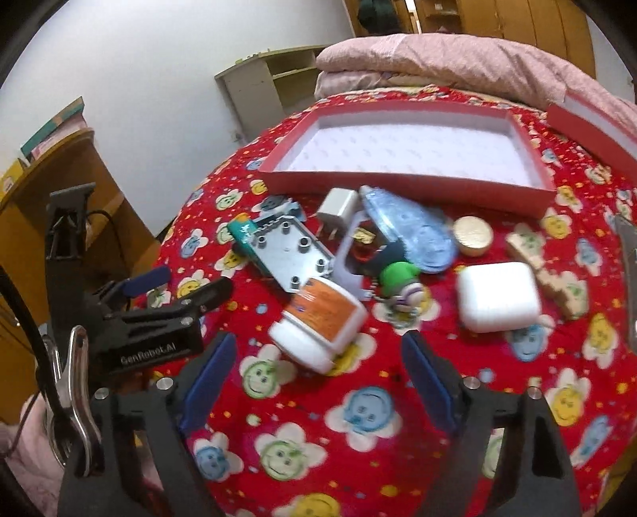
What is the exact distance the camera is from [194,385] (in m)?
0.070

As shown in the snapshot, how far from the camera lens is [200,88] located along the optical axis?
1041 millimetres

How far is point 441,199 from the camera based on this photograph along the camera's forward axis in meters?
0.175

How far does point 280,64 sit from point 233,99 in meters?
0.397

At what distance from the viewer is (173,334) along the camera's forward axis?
10.7 cm

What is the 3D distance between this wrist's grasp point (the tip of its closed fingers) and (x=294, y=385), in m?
0.041

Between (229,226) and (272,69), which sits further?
(272,69)

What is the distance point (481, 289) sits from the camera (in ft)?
0.387

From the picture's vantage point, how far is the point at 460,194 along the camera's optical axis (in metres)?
0.162

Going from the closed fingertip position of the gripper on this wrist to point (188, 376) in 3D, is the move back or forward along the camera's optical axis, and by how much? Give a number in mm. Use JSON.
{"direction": "back", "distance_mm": 56}

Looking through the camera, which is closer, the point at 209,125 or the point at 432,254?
the point at 432,254

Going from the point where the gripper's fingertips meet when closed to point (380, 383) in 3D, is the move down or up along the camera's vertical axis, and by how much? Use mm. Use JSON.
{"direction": "down", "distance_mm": 29}

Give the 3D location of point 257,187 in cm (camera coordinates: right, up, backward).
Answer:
(-7.5, 9.8, -28.3)

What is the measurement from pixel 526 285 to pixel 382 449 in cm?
12.5

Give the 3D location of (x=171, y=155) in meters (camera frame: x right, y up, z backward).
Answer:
(-0.813, 0.615, -1.075)

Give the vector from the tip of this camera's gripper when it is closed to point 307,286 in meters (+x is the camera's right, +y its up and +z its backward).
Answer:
(-0.007, 0.026, -0.003)

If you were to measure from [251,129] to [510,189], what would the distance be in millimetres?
1624

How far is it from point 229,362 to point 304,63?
1.922 metres

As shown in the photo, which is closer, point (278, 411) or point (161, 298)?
point (278, 411)

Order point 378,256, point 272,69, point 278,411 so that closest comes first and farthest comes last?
point 278,411, point 378,256, point 272,69

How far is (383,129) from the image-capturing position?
0.920 ft

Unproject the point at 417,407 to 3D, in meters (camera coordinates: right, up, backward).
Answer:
(0.054, -0.077, -0.109)

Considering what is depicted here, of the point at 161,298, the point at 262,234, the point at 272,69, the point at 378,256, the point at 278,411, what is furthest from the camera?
the point at 272,69

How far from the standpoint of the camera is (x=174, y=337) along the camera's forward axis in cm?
10.7

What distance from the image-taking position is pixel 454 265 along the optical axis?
5.92 inches

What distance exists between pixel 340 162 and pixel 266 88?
1272 mm

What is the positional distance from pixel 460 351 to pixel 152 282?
27.0 cm
